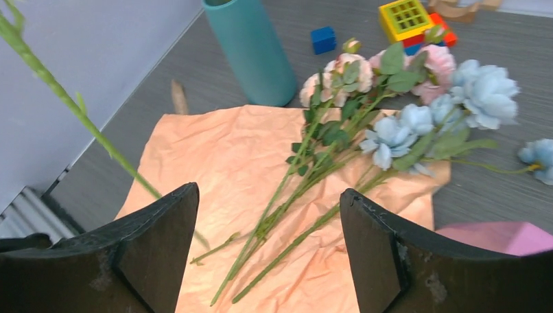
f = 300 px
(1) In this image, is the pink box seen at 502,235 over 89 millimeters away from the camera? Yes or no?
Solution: yes
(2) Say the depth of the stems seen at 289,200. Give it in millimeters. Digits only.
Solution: 448
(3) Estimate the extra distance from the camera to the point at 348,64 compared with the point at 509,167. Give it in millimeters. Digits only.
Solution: 81
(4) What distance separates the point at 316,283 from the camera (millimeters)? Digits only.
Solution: 394
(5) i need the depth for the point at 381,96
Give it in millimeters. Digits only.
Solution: 466
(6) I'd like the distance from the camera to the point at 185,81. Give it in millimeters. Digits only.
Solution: 664
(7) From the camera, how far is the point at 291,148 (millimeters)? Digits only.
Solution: 504
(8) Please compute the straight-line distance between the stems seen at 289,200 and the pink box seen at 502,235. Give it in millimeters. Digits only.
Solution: 277
